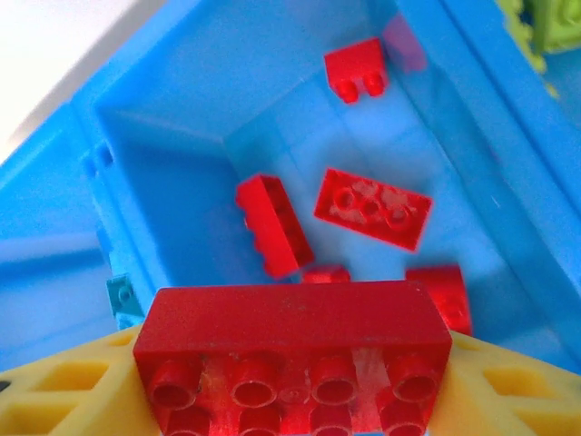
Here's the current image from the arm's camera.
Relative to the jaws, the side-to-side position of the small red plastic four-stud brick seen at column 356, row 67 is three centimetres to the right.
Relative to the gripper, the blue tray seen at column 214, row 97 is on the left.
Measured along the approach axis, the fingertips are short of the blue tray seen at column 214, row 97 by fourteen centimetres.
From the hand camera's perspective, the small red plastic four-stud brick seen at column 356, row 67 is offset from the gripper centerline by six centimetres up.
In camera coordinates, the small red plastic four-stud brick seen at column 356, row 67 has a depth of twenty centimetres.
